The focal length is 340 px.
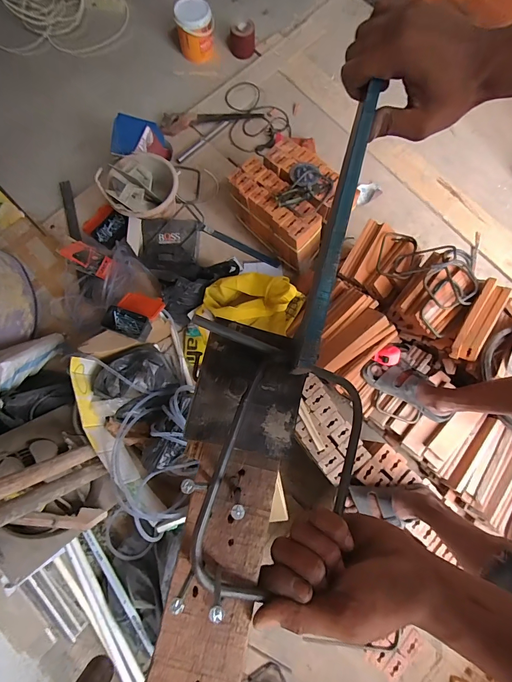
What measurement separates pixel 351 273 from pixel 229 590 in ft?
3.12

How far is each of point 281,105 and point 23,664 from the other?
82.51 inches

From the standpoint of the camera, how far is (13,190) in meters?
1.42

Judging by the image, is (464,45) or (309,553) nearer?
(309,553)

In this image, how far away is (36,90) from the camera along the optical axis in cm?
144.7

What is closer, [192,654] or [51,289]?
[192,654]

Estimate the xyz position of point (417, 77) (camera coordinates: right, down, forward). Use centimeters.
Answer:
(13.0, -21.3, 27.4)

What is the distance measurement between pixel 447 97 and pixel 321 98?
58.97 inches

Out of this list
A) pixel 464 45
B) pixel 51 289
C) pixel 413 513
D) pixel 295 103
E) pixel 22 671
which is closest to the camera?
pixel 464 45

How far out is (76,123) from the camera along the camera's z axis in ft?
5.14

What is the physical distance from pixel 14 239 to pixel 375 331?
133.9 cm

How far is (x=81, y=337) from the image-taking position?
1.19 m

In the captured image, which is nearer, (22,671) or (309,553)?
(309,553)

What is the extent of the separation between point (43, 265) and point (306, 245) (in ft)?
3.20

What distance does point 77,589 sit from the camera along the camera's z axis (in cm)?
101.8

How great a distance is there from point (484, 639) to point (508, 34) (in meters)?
0.45

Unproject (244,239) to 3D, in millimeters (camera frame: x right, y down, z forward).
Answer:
(-45, -396, 1320)

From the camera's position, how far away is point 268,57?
5.030 ft

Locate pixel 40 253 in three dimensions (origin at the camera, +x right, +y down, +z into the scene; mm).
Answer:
(-807, -330, 1270)

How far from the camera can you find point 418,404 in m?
0.95

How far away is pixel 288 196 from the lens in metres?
1.10

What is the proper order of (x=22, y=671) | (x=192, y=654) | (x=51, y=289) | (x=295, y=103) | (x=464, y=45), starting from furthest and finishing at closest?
(x=295, y=103), (x=51, y=289), (x=22, y=671), (x=464, y=45), (x=192, y=654)

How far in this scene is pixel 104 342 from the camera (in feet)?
3.42
